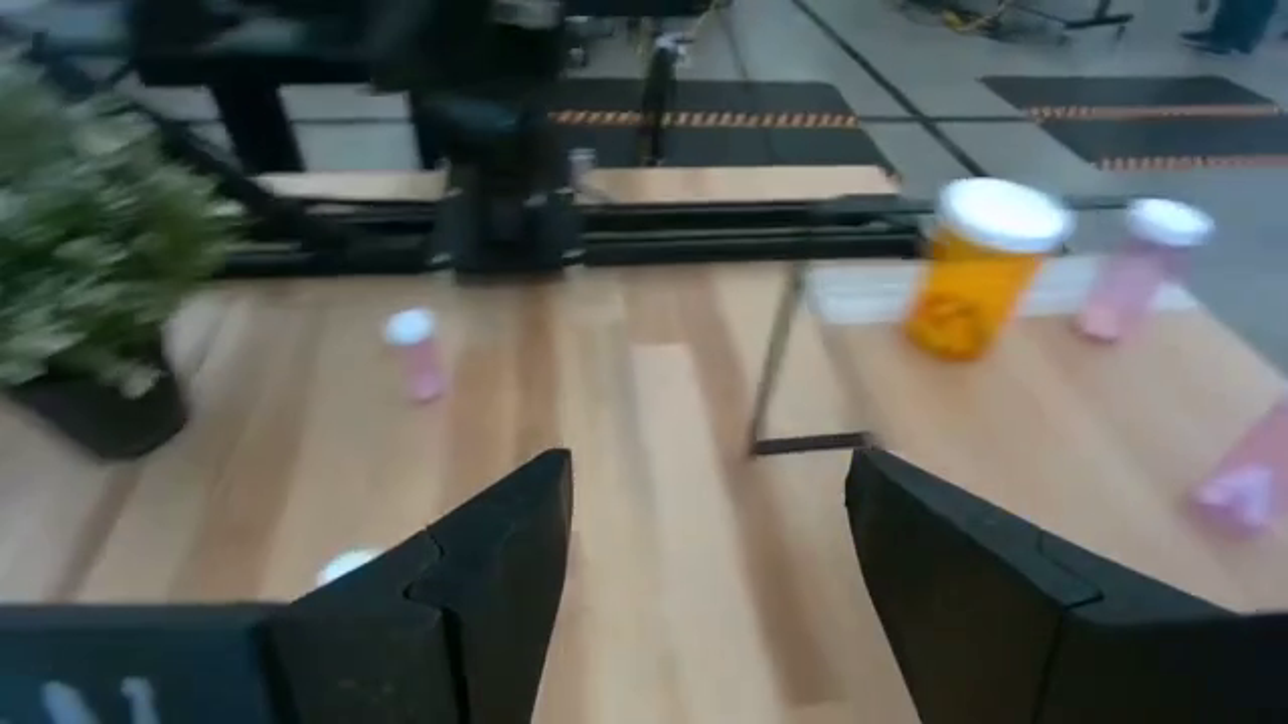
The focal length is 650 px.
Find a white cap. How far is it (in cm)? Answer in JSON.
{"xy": [999, 212], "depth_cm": 25.1}
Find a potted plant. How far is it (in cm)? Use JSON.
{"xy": [113, 224], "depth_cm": 31.0}
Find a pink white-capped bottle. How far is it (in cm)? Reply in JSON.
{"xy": [409, 330], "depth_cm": 41.1}
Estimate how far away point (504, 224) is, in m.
0.534
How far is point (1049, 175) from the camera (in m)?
2.627
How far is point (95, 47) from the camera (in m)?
0.724
